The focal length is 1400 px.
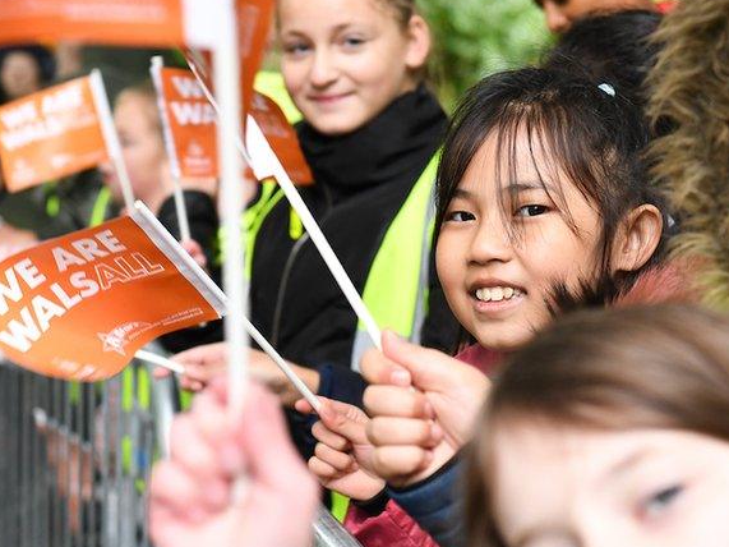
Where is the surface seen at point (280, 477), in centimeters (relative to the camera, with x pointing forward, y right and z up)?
(123, -7, -18)

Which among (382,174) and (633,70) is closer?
(633,70)

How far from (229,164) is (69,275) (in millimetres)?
1066

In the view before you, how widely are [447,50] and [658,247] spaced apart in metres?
7.67

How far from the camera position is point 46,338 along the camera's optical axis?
213 centimetres

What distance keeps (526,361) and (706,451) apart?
22 cm

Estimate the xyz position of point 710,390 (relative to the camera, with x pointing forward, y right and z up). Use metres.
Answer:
(1.44, 0.36, -0.12)

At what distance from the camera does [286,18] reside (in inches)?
138

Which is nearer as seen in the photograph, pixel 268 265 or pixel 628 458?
pixel 628 458

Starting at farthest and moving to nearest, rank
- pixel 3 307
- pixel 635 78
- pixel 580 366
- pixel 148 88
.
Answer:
pixel 148 88, pixel 635 78, pixel 3 307, pixel 580 366

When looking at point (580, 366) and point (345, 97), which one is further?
point (345, 97)

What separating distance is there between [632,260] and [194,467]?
1.32m

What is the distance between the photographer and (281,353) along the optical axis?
3.26m

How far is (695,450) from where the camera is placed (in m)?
1.40

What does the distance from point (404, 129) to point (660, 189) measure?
1177 millimetres

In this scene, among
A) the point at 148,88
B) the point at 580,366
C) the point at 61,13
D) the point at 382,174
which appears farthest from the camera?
the point at 148,88

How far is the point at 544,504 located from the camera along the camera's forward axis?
1408 millimetres

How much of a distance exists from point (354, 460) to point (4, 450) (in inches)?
84.5

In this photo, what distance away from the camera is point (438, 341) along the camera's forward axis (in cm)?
283

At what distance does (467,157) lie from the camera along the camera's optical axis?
2415 mm

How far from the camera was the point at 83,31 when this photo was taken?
3.87ft

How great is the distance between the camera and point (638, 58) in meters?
2.80

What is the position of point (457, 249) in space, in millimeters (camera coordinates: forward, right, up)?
(2356, 157, 40)
